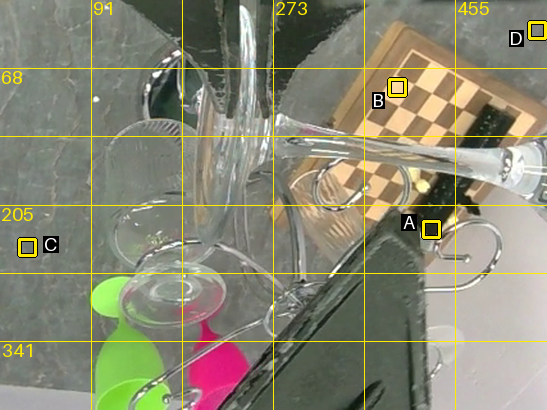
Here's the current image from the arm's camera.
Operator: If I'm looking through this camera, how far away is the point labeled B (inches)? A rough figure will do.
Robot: 26 in.
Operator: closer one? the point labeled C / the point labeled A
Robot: The point labeled C.
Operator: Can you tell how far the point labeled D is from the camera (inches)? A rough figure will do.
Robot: 27 in.
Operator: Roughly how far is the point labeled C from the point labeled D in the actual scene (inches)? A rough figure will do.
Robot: 27 in.
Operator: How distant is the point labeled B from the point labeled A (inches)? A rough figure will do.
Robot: 8 in.
